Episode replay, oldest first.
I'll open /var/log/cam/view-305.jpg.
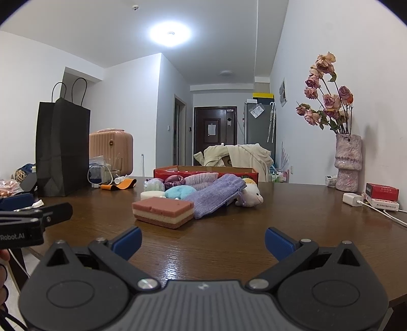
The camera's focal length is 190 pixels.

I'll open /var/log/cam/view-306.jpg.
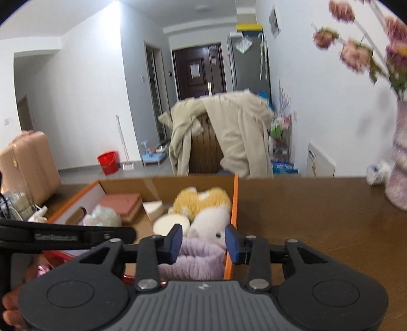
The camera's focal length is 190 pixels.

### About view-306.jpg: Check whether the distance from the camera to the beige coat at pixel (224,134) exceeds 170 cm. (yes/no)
No.

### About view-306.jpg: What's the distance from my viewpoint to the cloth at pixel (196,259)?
19.2 cm.

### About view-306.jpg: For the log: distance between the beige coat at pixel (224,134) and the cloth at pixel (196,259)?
79.3 cm.

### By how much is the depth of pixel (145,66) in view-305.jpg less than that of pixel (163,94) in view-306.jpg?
79.0 cm.

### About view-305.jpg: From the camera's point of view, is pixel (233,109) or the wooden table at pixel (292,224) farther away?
Pixel (233,109).

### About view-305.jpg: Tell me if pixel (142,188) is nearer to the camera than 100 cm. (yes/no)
Yes.

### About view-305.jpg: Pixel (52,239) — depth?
22.0 cm.

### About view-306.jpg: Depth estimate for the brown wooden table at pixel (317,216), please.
30.6 cm.

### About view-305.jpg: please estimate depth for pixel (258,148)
134.0 cm.

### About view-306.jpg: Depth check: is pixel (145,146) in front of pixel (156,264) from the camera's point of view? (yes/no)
No.

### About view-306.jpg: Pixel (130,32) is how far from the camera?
207.4 cm.

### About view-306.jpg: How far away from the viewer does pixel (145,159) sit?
272.1 cm.

